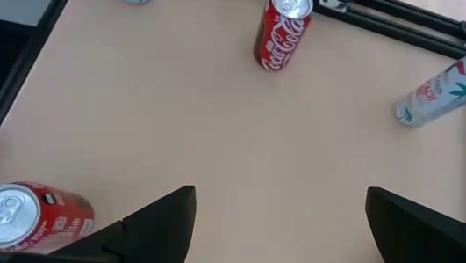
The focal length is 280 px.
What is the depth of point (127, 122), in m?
0.41
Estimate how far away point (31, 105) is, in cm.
38.7
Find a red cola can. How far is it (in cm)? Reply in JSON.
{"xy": [289, 7], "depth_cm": 35.6}
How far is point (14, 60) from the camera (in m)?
0.40
